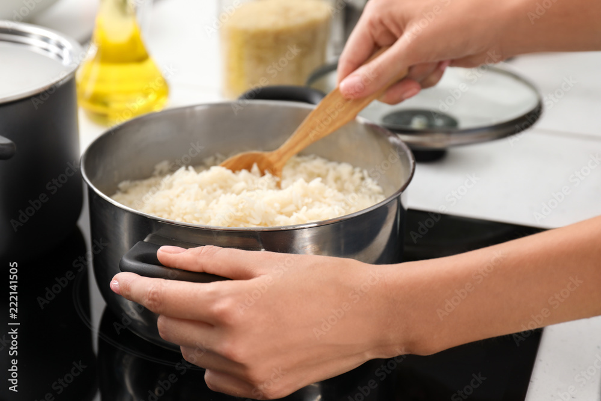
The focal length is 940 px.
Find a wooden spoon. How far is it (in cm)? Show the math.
Location: (309, 130)
Opposite edges: (231, 169), (406, 70)
Size in the image = √((406 − 231)² + (169 − 70)²) = 201 px
Real size ≈ 14.3 cm
Depth = focal length × real size ÷ size in the image = 940 × 14.3 ÷ 201 = 66.9 cm
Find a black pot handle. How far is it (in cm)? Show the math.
Location: (156, 270)
Opposite edges: (124, 255), (227, 278)
Size in the image = √((227 − 124)² + (278 − 255)²) = 106 px
Real size ≈ 5.7 cm
Depth = focal length × real size ÷ size in the image = 940 × 5.7 ÷ 106 = 50.5 cm
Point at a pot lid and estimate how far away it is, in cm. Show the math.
Location: (455, 107)
Opposite edges: (307, 84), (541, 107)
Size in the image = √((541 − 307)² + (107 − 84)²) = 235 px
Real size ≈ 21.2 cm
Depth = focal length × real size ÷ size in the image = 940 × 21.2 ÷ 235 = 84.8 cm
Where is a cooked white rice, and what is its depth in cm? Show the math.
Location: (253, 194)
Opposite edges: (112, 196), (381, 189)
Size in the image = √((381 − 112)² + (196 − 189)²) = 269 px
Real size ≈ 18.3 cm
Depth = focal length × real size ÷ size in the image = 940 × 18.3 ÷ 269 = 63.9 cm
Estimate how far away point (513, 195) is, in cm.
77.9
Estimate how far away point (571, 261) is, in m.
0.507
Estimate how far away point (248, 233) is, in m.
0.522
